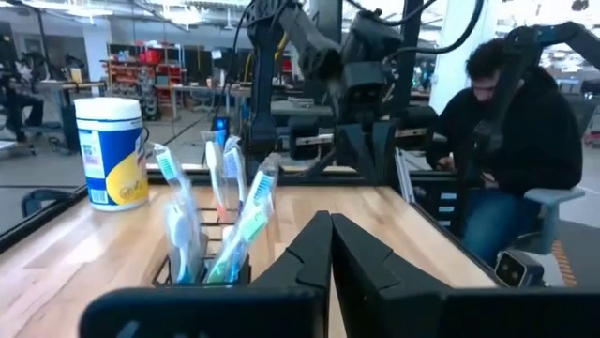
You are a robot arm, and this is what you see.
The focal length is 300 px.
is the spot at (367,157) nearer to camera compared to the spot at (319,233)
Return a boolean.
False

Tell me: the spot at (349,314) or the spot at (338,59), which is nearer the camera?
spot at (349,314)

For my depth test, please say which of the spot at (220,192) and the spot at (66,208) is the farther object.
spot at (66,208)

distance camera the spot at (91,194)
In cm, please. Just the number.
63.7

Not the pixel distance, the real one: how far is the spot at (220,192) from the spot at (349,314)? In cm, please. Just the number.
32.1

